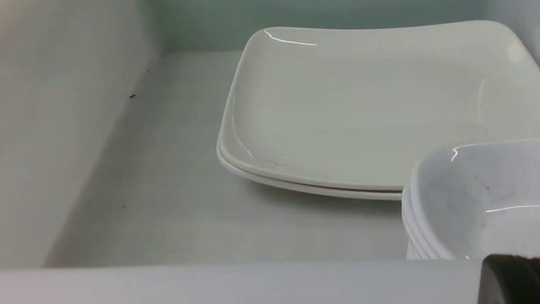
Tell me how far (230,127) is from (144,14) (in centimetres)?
21.4

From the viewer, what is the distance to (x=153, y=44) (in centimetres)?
59.6

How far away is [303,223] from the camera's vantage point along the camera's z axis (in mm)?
372

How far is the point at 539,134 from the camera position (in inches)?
15.75

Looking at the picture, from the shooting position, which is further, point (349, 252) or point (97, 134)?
point (97, 134)

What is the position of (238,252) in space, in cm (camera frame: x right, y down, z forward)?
(-1.8, 5.8, 35.5)

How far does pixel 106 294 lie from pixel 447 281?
7.7cm

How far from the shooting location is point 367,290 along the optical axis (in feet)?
0.45

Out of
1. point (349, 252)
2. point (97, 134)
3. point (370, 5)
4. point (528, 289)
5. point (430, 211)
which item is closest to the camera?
point (528, 289)

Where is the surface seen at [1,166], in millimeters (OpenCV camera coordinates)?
(-140, 7, 328)

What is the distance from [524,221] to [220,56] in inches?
14.86

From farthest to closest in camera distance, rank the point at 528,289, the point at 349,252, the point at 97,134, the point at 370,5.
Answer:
the point at 370,5, the point at 97,134, the point at 349,252, the point at 528,289

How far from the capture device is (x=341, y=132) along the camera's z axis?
0.43m

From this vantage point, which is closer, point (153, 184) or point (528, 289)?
point (528, 289)

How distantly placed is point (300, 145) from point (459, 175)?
5.83 inches

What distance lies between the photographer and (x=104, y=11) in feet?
1.60

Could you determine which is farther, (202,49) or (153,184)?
(202,49)

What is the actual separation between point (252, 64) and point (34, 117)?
199 millimetres

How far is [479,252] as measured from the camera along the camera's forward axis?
0.27 m

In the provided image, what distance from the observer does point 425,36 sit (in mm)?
528

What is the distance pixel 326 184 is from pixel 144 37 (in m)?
0.30

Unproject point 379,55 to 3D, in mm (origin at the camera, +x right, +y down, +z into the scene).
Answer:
(95, -84, 521)

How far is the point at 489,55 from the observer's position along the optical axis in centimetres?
49.2
